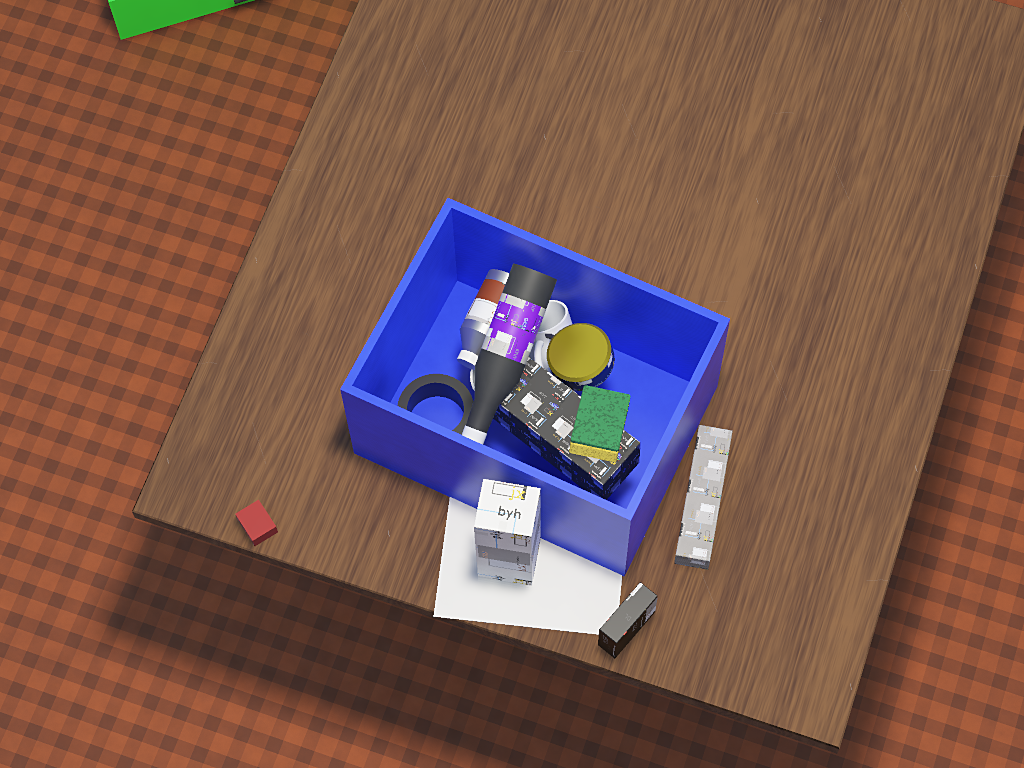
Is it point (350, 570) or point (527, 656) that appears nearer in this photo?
point (350, 570)

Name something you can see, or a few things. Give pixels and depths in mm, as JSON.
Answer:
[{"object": "box", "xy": [551, 430], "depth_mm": 2777}]

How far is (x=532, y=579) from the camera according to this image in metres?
2.847

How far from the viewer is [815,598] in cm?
285.0

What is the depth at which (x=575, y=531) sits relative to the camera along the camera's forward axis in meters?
2.796

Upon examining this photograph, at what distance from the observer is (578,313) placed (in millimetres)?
2941

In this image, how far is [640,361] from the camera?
2983 millimetres

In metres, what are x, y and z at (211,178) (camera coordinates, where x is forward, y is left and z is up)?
(3.786, 0.520, 0.356)

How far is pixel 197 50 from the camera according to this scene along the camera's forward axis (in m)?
3.888

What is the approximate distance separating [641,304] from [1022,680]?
103.5cm

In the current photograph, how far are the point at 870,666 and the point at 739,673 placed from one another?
26.72 inches

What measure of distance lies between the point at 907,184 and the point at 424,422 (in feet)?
2.729

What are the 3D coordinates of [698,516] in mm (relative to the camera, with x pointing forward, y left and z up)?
(2858, -244, -173)

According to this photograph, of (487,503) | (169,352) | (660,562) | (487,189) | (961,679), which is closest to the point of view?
(487,503)

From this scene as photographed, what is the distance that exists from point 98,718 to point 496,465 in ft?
3.373

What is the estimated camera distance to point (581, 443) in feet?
8.993

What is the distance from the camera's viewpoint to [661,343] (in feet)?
9.521

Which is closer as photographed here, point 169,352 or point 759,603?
point 759,603
